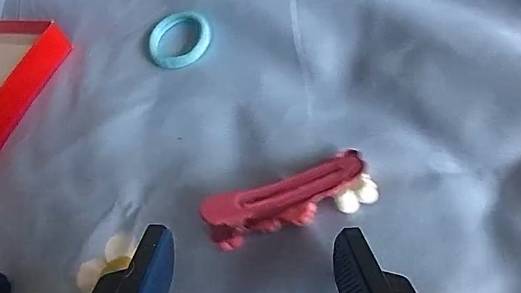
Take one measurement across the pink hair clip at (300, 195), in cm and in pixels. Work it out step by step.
Physical size ≈ 5.5 cm
Endpoints: (209, 228), (365, 173)
Size in pixels = √((365 - 209)² + (228 - 173)²) = 165 px
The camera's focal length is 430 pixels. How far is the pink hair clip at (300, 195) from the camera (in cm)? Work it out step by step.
Distance = focal length · physical size / size in pixels = 430 · 5.5 / 165 = 14.3 cm
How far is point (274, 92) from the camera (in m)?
0.183
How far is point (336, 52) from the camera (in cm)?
17.9
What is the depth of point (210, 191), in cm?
16.9
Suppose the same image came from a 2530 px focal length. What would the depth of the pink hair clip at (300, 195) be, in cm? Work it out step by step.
Distance = focal length · physical size / size in pixels = 2530 · 5.5 / 165 = 84.3 cm
